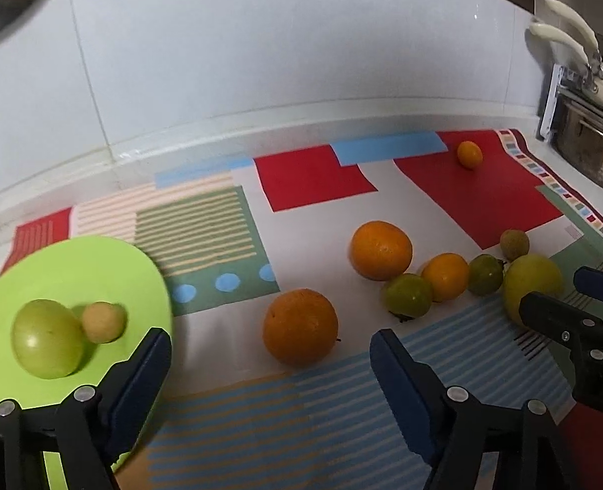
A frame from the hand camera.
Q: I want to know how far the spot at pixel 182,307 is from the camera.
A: 18.7 cm
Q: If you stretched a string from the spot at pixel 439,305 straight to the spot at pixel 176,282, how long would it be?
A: 18.2 cm
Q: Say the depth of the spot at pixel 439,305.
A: 18.8 cm
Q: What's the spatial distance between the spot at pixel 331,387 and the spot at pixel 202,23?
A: 31.1 cm
